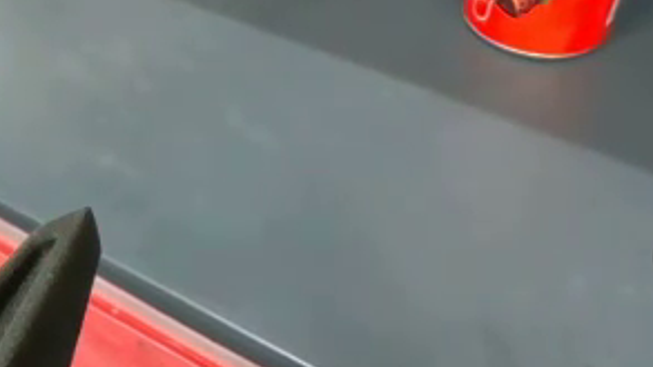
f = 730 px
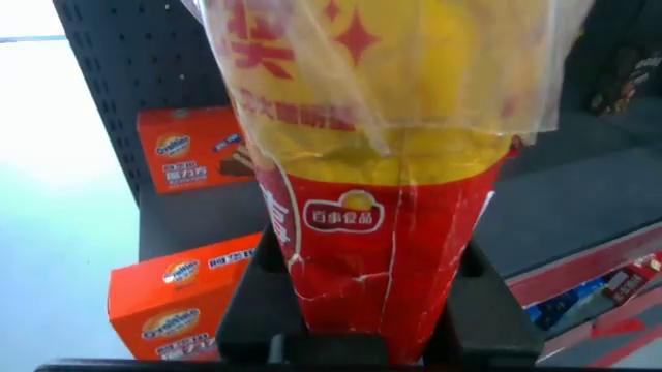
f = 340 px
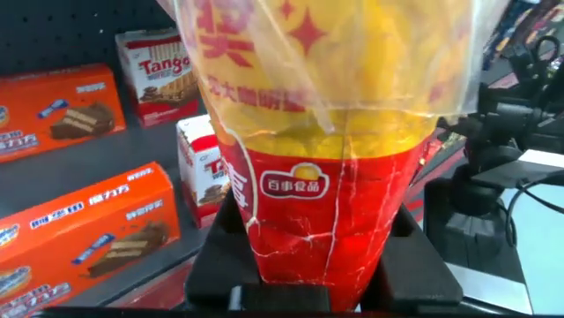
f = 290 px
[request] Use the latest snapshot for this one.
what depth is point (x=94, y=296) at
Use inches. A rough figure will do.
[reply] 11 inches
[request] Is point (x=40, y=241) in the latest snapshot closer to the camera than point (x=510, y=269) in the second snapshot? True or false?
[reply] True
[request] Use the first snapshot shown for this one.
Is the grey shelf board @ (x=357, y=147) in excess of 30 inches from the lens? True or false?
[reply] False
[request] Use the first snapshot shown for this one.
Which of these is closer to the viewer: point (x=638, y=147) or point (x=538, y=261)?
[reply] Point (x=538, y=261)
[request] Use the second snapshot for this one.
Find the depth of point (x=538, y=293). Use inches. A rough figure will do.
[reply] 17 inches
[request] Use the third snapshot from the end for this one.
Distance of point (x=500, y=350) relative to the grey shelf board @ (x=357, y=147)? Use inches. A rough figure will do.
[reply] 4 inches
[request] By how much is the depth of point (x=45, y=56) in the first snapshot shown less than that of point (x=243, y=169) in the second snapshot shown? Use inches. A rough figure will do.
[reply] 6 inches
